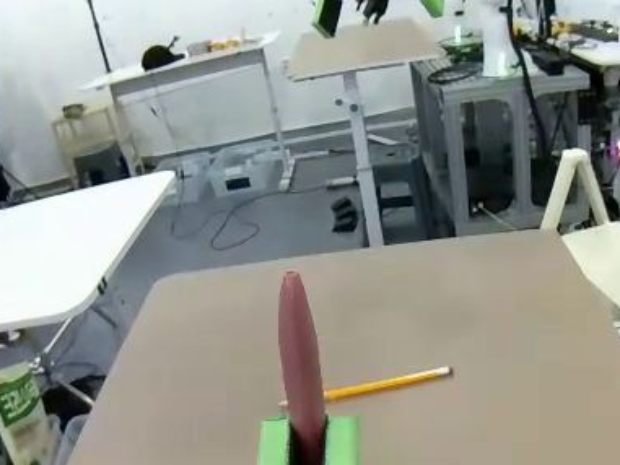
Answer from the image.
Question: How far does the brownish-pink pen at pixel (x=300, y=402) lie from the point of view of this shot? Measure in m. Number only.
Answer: 0.134

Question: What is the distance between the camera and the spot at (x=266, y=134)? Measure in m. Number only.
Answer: 4.345

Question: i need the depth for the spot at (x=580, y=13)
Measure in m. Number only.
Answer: 2.234

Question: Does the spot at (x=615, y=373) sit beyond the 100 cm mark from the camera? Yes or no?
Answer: no

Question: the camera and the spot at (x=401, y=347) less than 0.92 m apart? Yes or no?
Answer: yes

